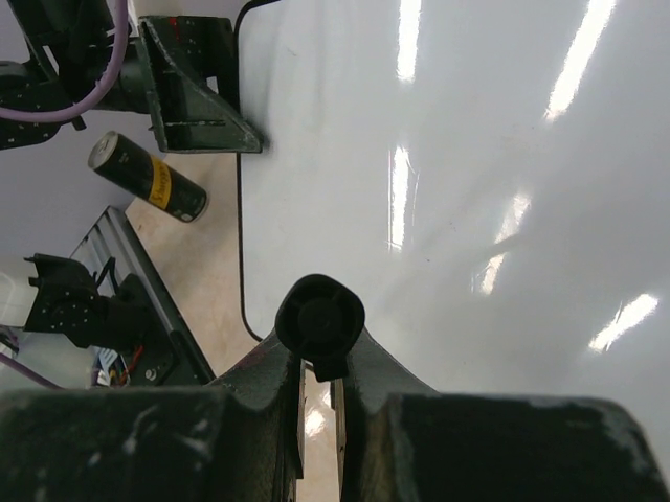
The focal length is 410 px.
[INFO] distance camera to pixel (208, 341): 480mm.
[INFO] depth of pixel (204, 111): 322mm.
[INFO] pixel (653, 231) observed depth: 184mm.
[INFO] excess range of pixel (71, 347) relative to pixel (34, 259): 196mm.
[INFO] pixel (101, 146) farther than pixel (628, 367) by: 285mm.
[INFO] estimated 3D distance, pixel (208, 341) to pixel (71, 347): 314mm.
[INFO] straight-line distance pixel (628, 367) to pixel (101, 146): 545mm.
